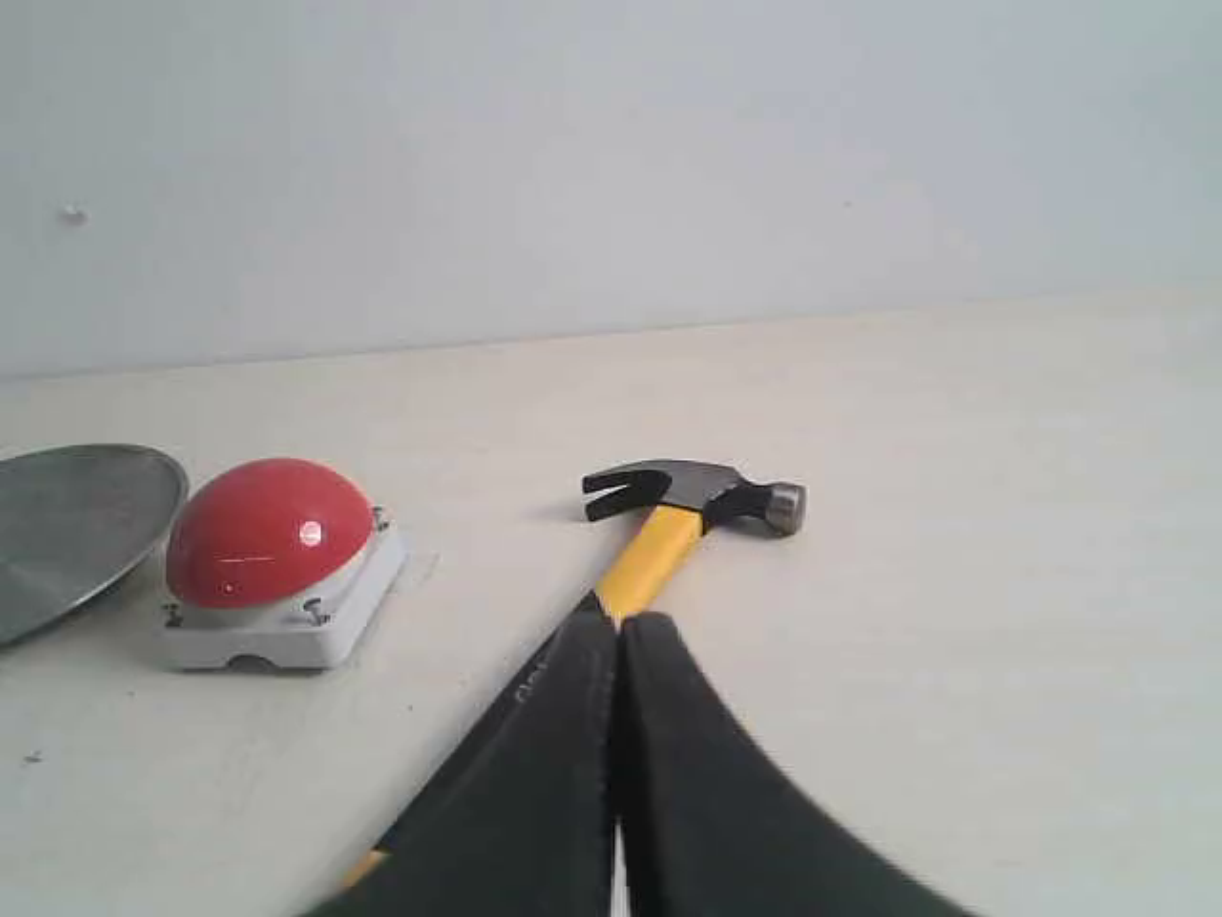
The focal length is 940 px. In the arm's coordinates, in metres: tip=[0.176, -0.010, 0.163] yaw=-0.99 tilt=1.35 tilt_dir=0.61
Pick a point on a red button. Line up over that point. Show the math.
Red button: at (268, 532)
Where the gripper would land: below the picture
Gap right in the picture ≈ -0.165 m
Gap up in the picture ≈ 0.237 m
Picture right, in the arm's axes = (cos(yaw), sin(yaw)) = (cos(-0.99), sin(-0.99)) = (0.549, -0.836)
Picture up, in the arm's axes = (-sin(yaw), cos(yaw)) = (0.836, 0.549)
Move = gap right × picture right + gap up × picture up = -0.165 × (0.549, -0.836) + 0.237 × (0.836, 0.549) = (0.108, 0.268) m
New position = tip + move = (0.176, -0.010) + (0.108, 0.268) = (0.284, 0.258) m
Length of the move = √(0.108² + 0.268²) = 0.289 m
Lined up before the move (within 0.02 m)? 0.289 ≥ 0.02, so no
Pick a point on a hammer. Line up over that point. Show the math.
Hammer: at (663, 543)
Where the gripper would land: below the picture
Gap right in the picture ≈ 0.006 m
Gap up in the picture ≈ 0.252 m
Picture right, in the arm's axes = (cos(yaw), sin(yaw)) = (cos(-0.99), sin(-0.99)) = (0.549, -0.836)
Picture up, in the arm's axes = (-sin(yaw), cos(yaw)) = (0.836, 0.549)
Move = gap right × picture right + gap up × picture up = 0.006 × (0.549, -0.836) + 0.252 × (0.836, 0.549) = (0.214, 0.133) m
New position = tip + move = (0.176, -0.010) + (0.214, 0.133) = (0.390, 0.123) m
Length of the move = √(0.214² + 0.133²) = 0.252 m
Lined up before the move (within 0.02 m)? 0.252 ≥ 0.02, so no
